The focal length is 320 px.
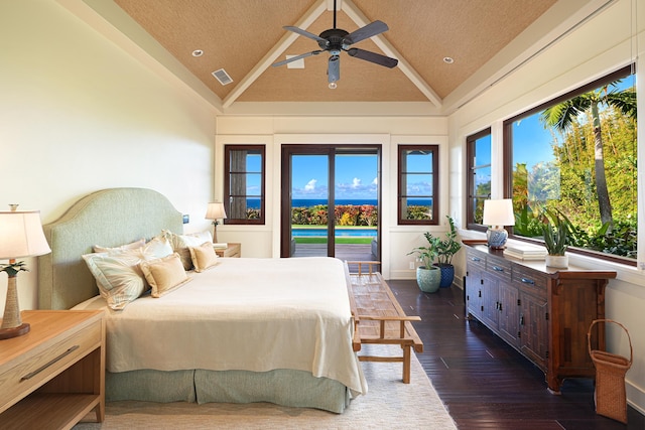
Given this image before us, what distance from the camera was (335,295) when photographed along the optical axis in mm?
2430

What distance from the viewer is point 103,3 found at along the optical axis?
2666 mm

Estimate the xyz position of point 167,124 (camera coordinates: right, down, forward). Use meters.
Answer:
(-1.88, -1.10, 3.95)

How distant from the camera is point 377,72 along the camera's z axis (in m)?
5.04

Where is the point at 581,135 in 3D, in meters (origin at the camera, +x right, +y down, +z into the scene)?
(2.32, -0.71, 2.91)

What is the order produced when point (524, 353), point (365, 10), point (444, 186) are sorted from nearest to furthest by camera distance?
point (524, 353)
point (365, 10)
point (444, 186)

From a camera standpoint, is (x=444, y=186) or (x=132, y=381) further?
(x=444, y=186)

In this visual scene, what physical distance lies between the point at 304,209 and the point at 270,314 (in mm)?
4626

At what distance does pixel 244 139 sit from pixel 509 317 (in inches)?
183

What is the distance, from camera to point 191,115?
4.63 metres

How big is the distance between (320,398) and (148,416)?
42.8 inches

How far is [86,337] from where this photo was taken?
6.01ft

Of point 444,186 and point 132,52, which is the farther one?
point 444,186

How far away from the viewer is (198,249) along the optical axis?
3348 millimetres

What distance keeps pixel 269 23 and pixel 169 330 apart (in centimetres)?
375

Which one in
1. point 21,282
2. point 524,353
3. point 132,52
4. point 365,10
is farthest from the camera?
point 365,10

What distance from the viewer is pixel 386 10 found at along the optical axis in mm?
3859

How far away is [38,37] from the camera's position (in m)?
2.23

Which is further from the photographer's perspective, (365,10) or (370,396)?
(365,10)

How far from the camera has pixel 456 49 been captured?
13.1ft

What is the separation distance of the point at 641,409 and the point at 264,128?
5420mm

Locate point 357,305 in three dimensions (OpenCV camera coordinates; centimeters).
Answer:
(31, 81, 290)

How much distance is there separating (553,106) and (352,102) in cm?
300
